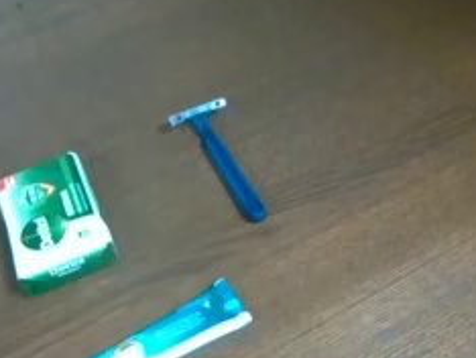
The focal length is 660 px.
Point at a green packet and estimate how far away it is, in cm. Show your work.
Position in the image: (60, 236)
Endpoints: (9, 240), (96, 207)
Apparent size = √((96 - 9)² + (240 - 207)²) = 93 px
Physical size ≈ 5.5 cm
Distance = focal length · physical size / apparent size = 660 · 5.5 / 93 = 39.0 cm
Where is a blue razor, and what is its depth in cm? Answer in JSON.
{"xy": [194, 114], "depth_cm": 50.0}
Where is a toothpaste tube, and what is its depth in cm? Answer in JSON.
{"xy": [212, 316], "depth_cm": 38.4}
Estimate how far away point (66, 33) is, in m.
0.59
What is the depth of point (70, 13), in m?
0.60
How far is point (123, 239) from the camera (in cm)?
43.4
